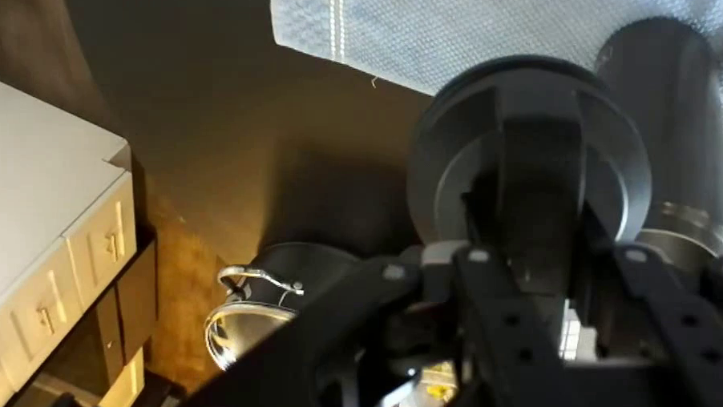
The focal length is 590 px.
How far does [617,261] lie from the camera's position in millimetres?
122

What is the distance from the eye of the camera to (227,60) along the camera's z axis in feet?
1.871

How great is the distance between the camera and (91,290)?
76.00 inches

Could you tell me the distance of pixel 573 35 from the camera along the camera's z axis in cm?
42.3

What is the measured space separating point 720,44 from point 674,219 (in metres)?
0.202

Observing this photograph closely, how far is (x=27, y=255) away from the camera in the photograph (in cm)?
162.0

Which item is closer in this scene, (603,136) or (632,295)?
(632,295)

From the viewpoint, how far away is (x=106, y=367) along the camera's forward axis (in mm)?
2312

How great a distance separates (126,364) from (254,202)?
6.813ft

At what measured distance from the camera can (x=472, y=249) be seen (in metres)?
0.130

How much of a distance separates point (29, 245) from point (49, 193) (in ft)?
0.568

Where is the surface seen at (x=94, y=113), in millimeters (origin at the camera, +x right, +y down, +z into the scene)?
(-804, -277, 1874)

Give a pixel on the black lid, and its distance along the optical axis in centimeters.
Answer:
(534, 110), 14.6 centimeters

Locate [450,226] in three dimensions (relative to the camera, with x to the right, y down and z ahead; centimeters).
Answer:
(2.7, 0.7, 17.4)

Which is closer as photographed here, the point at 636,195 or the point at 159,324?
the point at 636,195

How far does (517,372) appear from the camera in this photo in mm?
84

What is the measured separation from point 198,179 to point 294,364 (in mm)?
642
